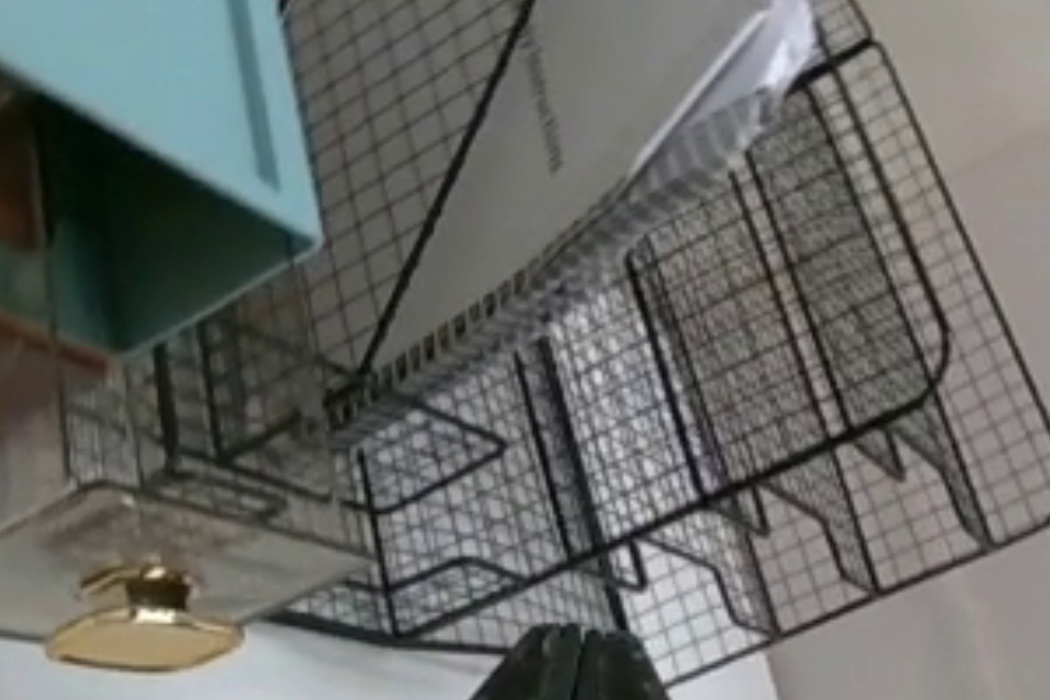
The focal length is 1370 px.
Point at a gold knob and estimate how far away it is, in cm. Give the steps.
Position in the image: (145, 628)
Edge pixels: (145, 565), (145, 670)
Size in the image = 670 - 565 = 105 px
Physical size ~ 2.2 cm
Distance from the camera = focal length * physical size / size in the image = 1370 * 2.2 / 105 = 28.7 cm
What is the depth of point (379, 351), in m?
0.494
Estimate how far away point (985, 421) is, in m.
0.922
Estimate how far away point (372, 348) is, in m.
0.472
